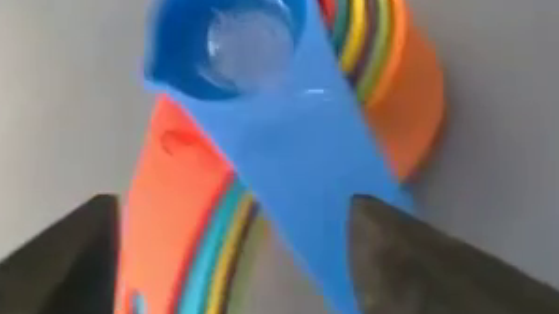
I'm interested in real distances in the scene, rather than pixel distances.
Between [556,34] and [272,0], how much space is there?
10.0 centimetres

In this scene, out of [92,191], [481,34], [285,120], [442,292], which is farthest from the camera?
[92,191]

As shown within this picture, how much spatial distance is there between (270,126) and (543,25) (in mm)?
112

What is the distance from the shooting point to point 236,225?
0.181 metres

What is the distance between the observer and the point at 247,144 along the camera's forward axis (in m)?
0.167

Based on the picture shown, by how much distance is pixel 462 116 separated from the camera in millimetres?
223

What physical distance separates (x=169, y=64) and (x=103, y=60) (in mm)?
193

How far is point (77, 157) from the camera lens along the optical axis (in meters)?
0.337

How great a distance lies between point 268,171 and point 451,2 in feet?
0.391

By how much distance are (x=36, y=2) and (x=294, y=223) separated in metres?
0.358

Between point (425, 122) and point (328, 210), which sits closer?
point (328, 210)

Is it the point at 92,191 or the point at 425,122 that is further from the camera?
the point at 92,191

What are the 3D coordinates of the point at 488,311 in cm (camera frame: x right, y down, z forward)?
(2.2, 1.6, 7.0)

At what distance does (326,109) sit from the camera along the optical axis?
16.6 centimetres

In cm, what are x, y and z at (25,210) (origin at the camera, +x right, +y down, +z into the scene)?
(-15.1, 3.2, 34.5)

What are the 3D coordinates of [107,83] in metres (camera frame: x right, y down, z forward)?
(-0.102, -0.044, 0.347)

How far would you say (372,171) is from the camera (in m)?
0.172

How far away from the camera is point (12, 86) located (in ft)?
1.349

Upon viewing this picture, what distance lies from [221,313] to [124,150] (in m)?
0.155

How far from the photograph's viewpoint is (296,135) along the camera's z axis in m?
0.167

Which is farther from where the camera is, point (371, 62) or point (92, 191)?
point (92, 191)

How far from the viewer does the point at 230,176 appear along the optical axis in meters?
0.177

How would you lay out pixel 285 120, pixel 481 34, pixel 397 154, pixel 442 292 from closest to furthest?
1. pixel 442 292
2. pixel 285 120
3. pixel 397 154
4. pixel 481 34
